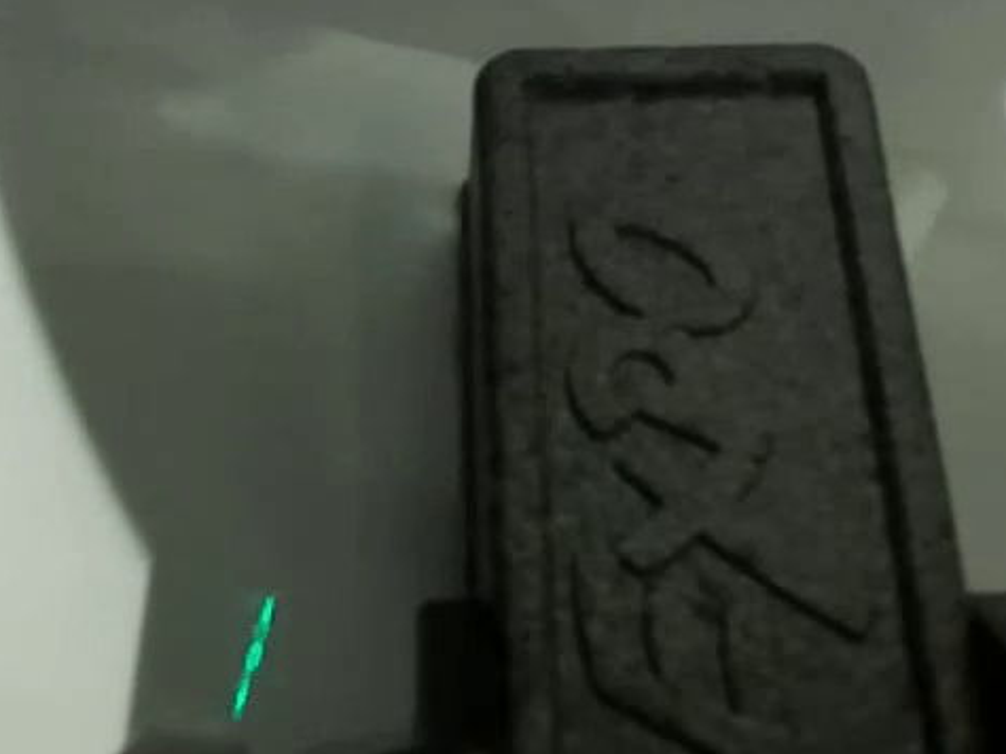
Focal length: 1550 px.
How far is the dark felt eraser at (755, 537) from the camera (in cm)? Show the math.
True size ≈ 4.9 cm
Endpoints: (470, 587), (947, 504)
Apparent size = √((947 - 470)² + (587 - 504)²) = 484 px
Depth = focal length · true size / apparent size = 1550 · 4.9 / 484 = 15.7 cm
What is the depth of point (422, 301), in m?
0.220
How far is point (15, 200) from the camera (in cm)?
22.6
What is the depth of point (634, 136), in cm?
17.7
